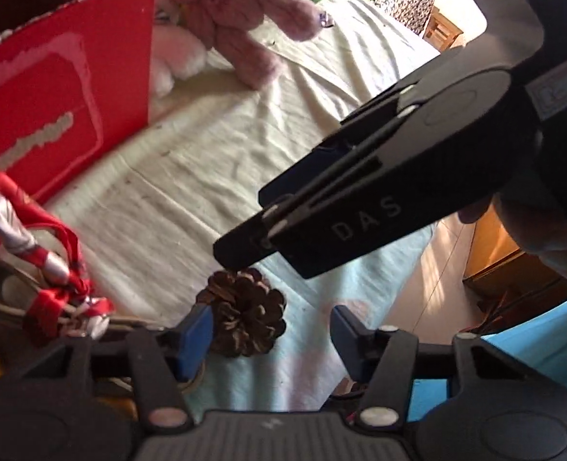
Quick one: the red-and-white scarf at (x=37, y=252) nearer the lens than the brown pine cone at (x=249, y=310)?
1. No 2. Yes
2
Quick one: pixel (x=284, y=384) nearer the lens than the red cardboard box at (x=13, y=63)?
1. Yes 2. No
2
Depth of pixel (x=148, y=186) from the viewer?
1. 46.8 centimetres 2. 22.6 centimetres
2
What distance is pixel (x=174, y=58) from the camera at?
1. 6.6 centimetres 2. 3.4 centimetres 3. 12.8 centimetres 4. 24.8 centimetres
4
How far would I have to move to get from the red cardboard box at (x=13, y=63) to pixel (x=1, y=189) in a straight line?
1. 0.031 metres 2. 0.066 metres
2
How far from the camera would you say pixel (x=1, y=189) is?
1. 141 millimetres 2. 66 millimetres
1
